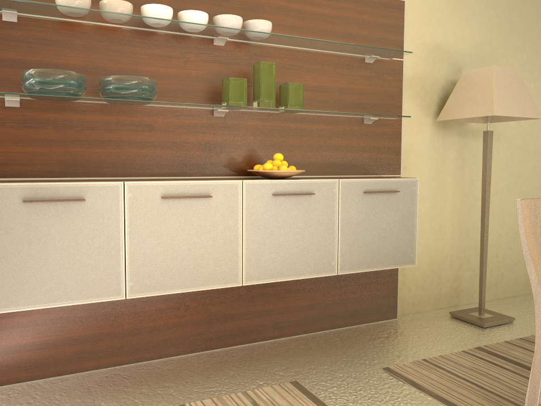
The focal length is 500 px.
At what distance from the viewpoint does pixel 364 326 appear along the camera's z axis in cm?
349

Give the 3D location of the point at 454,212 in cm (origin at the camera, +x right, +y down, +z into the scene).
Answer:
(142, 8, 392)

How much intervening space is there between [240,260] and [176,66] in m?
1.14

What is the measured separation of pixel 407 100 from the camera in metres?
3.62

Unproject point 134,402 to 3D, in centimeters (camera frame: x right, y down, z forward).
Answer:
(-64, 94, 237)

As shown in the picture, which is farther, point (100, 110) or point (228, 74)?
point (228, 74)

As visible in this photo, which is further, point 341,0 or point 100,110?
point 341,0

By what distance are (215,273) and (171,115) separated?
914mm

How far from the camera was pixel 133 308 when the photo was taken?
279 cm

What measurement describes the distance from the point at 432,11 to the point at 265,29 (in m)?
1.55

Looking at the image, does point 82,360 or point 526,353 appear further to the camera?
point 526,353

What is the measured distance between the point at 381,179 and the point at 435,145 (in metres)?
0.94

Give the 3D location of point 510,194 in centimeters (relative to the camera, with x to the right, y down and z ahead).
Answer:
(198, -7, 419)

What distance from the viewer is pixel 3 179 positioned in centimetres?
244

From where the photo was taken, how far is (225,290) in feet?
9.95

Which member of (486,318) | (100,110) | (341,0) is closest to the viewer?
(100,110)

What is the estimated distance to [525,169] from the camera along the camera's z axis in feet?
14.0

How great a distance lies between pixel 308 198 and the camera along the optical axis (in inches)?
112

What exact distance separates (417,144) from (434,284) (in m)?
1.08

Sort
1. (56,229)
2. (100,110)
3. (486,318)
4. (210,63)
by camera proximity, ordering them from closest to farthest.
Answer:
(56,229) < (100,110) < (210,63) < (486,318)

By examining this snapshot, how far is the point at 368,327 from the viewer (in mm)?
3483

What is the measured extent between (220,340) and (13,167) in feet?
4.95

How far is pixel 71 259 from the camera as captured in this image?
7.53 feet
